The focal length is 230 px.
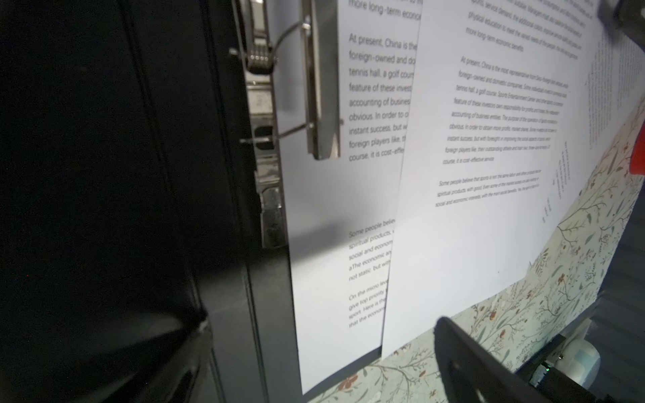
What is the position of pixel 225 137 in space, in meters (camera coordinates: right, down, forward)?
(-0.034, -0.021, 0.079)

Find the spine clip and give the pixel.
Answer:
(320, 87)

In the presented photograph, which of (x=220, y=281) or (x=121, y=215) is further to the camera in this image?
(x=220, y=281)

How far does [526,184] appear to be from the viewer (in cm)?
19.3

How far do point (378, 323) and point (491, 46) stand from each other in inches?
6.66

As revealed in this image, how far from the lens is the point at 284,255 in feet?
0.34

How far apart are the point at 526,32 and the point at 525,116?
0.05 m

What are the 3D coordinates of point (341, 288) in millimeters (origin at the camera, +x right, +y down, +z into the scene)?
(10, 45, 125)

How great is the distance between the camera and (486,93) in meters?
0.14

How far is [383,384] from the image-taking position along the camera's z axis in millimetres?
177

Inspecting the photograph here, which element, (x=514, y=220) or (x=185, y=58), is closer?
(x=185, y=58)

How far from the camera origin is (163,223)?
0.253 ft

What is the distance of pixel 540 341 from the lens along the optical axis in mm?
367

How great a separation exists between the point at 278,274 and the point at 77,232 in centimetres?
6.8

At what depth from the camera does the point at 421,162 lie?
0.13 metres

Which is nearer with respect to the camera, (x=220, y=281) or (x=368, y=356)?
(x=220, y=281)

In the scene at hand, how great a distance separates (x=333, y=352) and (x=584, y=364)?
0.60 metres

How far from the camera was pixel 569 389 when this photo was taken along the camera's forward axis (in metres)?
0.34
